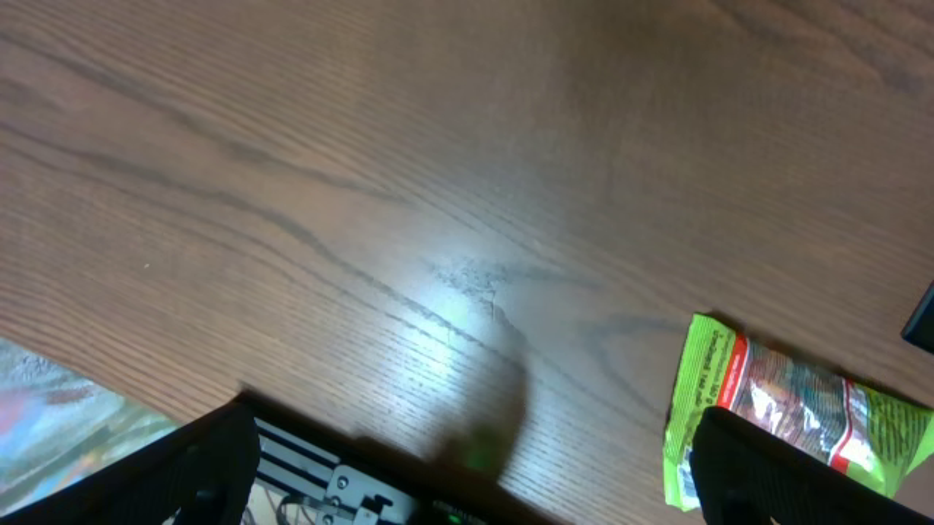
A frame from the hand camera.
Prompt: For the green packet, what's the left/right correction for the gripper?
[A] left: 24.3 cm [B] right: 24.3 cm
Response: [B] right: 24.3 cm

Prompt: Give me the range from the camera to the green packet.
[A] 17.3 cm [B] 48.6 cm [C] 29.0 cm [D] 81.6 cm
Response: [C] 29.0 cm

